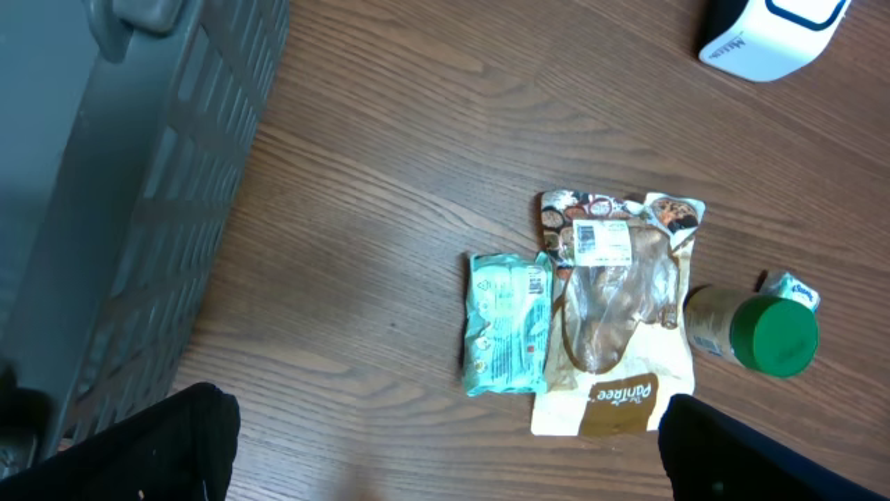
(1) how far do the fingers have to go forward to get to the jar at (755, 329)
In centimetres, please.
Solution: 22.8 cm
(2) what's the forward distance to the pale green packet at (511, 280) from the fingertips along the tool axis
In centimetres, please.
Solution: 26.2 cm
(3) In the left-right direction, how far is the pale green packet at (511, 280) from the fingers? In centimetres, please.
Solution: Right: 5.4 cm
